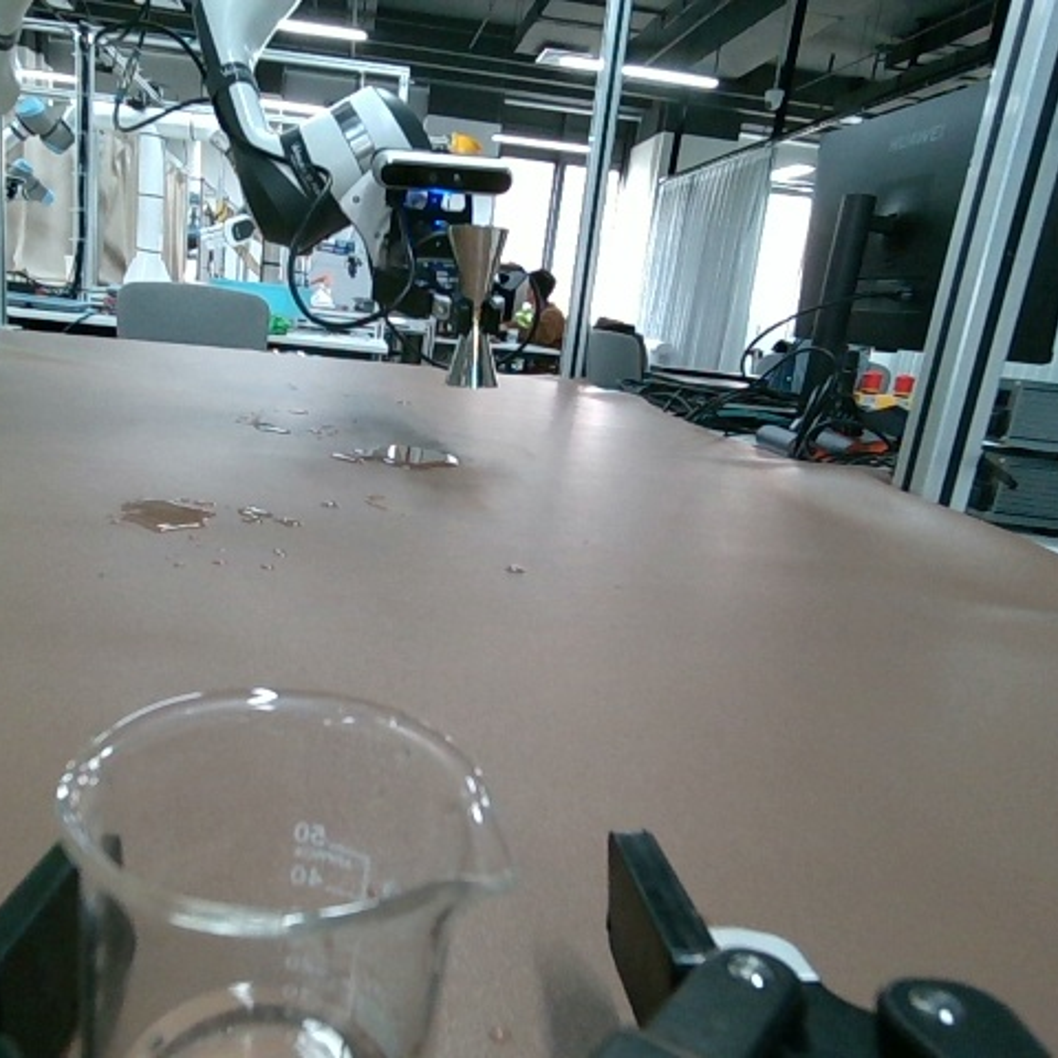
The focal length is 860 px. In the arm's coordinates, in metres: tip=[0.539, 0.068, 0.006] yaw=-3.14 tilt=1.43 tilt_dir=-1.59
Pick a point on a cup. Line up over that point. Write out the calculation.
Cup: at (283, 849)
Where the gripper would land: (358, 867)
Gap right in the image ≈ -0.015 m
Gap up in the image ≈ 0.001 m
Image right, in the arm's axes = (cos(yaw), sin(yaw)) = (cos(-3.14), sin(-3.14)) = (-1.000, -0.002)
Image up, in the arm's axes = (-sin(yaw), cos(yaw)) = (0.002, -1.000)
Move = gap right × image right + gap up × image up = -0.015 × (-1.000, -0.002) + 0.001 × (0.002, -1.000) = (0.015, -0.001) m
New position = tip + move = (0.539, 0.068) + (0.015, -0.001) = (0.554, 0.067) m
Length of the move = √(0.015² + (-0.001)²) = 0.015 m
Lined up to begin with (within 0.02 m)? 0.015 < 0.02, so yes
